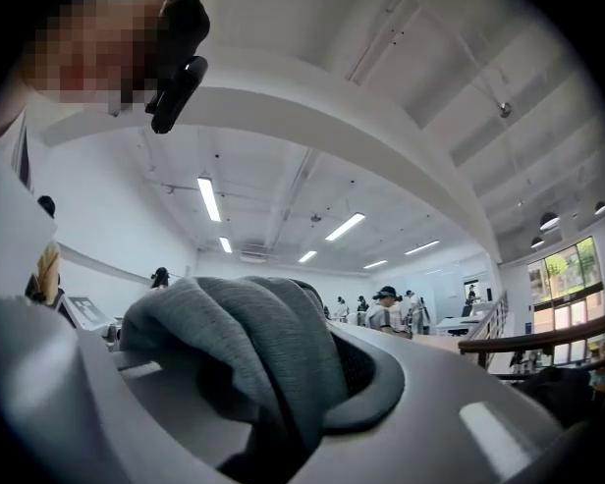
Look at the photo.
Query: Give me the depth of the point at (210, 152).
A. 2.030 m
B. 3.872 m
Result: A. 2.030 m
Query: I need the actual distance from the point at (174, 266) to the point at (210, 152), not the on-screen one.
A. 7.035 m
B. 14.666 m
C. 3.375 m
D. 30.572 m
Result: C. 3.375 m
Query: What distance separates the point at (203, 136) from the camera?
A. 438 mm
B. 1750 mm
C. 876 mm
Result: B. 1750 mm
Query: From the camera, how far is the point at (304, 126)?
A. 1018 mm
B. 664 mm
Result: B. 664 mm
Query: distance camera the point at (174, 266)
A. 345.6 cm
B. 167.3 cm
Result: A. 345.6 cm
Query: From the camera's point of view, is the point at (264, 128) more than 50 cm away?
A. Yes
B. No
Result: A. Yes
